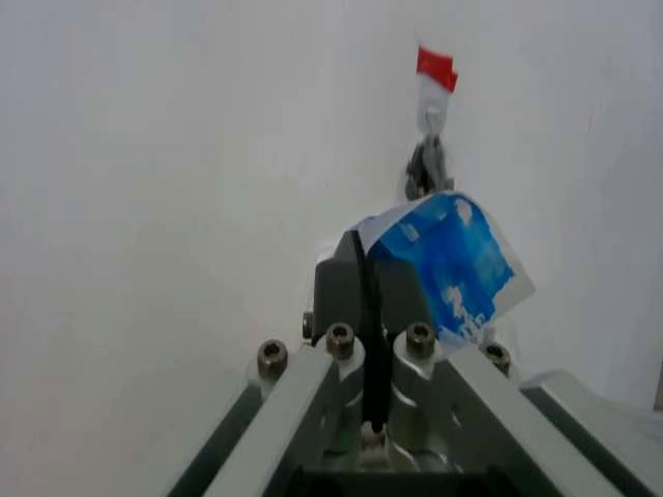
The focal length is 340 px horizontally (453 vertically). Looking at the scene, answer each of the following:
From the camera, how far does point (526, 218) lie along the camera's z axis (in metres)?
0.50

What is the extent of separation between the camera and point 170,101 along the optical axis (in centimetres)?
37.0

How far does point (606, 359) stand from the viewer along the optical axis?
1.843 feet

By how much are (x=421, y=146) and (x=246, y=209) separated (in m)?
0.23

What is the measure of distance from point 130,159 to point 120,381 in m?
0.19

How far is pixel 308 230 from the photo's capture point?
420 mm

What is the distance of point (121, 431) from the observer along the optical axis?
38.8cm

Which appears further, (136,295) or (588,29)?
(588,29)

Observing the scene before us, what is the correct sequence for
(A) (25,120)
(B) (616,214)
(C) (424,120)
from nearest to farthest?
(A) (25,120)
(C) (424,120)
(B) (616,214)

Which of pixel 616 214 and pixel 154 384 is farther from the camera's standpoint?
pixel 616 214

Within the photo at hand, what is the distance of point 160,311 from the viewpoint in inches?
15.22

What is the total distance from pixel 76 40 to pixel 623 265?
798 millimetres

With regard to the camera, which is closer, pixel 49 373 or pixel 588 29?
pixel 49 373

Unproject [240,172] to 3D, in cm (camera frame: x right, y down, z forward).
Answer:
(-10.6, -6.7, 39.5)

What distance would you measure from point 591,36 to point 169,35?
58.0 cm

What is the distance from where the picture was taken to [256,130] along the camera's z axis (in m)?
0.40

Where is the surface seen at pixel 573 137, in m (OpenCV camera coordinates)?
(0.367, -0.126, 0.505)

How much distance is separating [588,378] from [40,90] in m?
0.81

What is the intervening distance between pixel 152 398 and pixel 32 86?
0.28 metres

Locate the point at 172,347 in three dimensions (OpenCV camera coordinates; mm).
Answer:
(-187, 88, 393)

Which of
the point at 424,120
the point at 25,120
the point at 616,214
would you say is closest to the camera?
the point at 25,120

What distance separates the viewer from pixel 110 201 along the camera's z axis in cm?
36.5

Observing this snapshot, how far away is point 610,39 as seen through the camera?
1.652 feet
